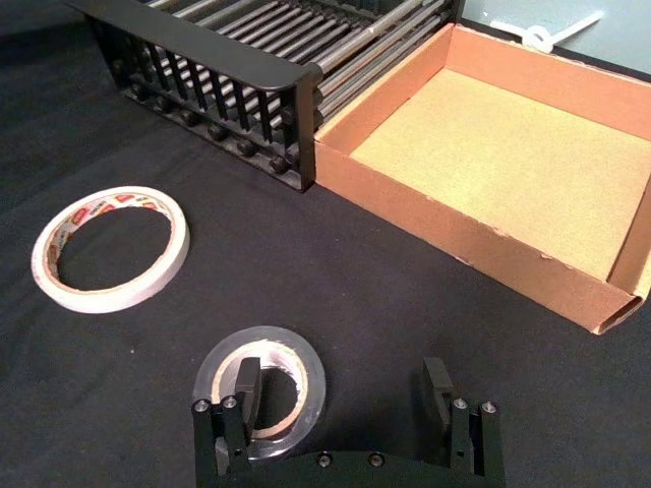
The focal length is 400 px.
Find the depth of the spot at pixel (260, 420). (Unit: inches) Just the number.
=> 7.4
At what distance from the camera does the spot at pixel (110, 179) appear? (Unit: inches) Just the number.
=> 11.5
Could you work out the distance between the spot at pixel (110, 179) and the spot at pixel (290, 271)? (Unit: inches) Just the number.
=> 6.3
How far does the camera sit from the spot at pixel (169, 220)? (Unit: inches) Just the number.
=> 10.5
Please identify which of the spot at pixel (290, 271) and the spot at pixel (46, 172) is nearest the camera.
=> spot at pixel (290, 271)
